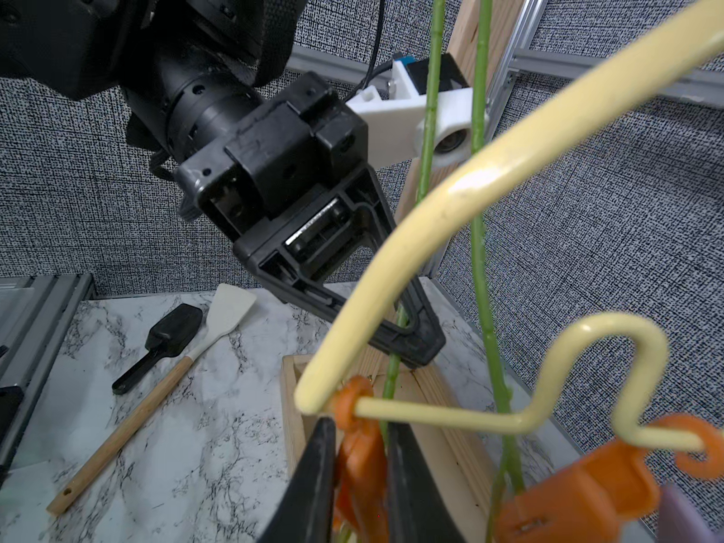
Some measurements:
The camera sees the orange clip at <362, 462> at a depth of 8.1 cm.
